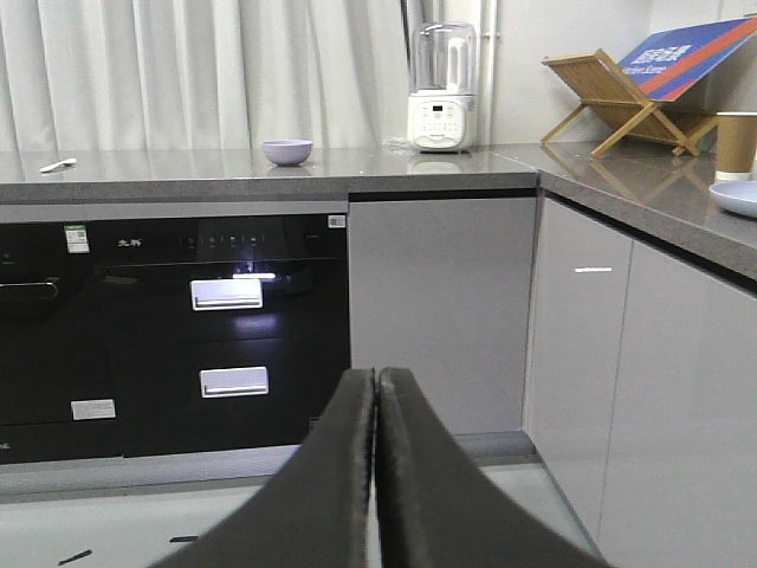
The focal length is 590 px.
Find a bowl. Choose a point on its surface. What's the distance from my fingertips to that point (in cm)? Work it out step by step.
Where the fingertips would meet: at (378, 412), depth ≈ 12.0 cm
Bowl: at (289, 153), depth ≈ 146.2 cm
Ahead = object depth - fingertip depth = 146.2 - 12.0 = 134.2 cm
Right of the fingertips ≈ -22.0 cm
Down from the fingertips ≈ -31.0 cm
Distance = √(ahead² + right² + down²) = √(134.2² + (-22.0)² + (-31.0)²) = 139.5 cm
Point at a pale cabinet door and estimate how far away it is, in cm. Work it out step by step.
Position in the image: (438, 309)
Edge pixels: (351, 314), (528, 316)
Size in the image = √((528 - 351)² + (316 - 314)²) = 177 px
Physical size ≈ 45.4 cm
Depth = focal length × physical size / size in the image = 590 × 45.4 / 177 = 151.3 cm
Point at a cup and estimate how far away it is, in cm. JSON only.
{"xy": [735, 144], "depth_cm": 116.1}
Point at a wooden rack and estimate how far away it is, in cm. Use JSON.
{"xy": [609, 102], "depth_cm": 170.2}
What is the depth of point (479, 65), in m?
1.90
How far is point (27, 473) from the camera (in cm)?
151.6
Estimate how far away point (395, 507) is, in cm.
7.8
